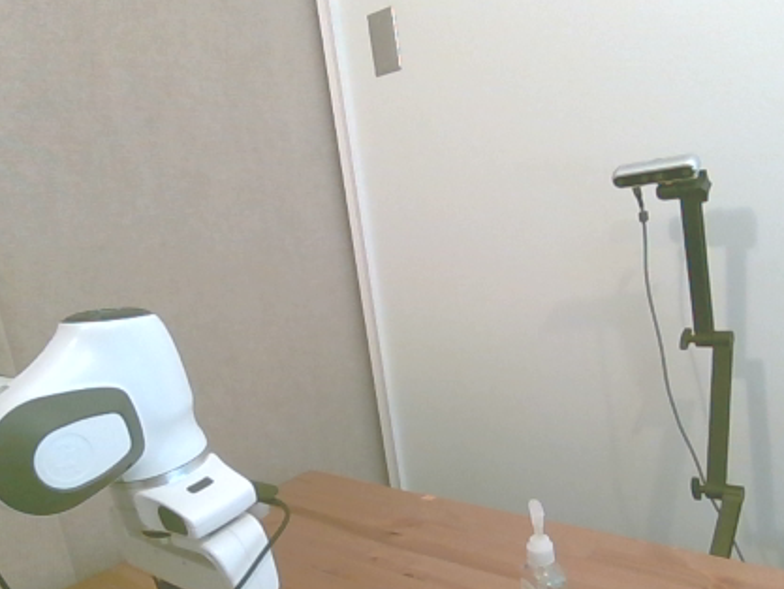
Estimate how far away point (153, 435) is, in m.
0.582
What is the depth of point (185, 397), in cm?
60.2
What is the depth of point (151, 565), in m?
0.684
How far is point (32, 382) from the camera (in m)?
0.525
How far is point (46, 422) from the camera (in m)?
0.504
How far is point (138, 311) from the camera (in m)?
0.581
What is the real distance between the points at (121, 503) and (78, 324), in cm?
15.2
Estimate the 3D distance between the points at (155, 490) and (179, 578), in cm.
10.6
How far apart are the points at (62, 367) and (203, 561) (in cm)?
19.4
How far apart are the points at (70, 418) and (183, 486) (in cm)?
11.6
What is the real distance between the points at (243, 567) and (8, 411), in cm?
20.7
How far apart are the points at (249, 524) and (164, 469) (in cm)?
8.1
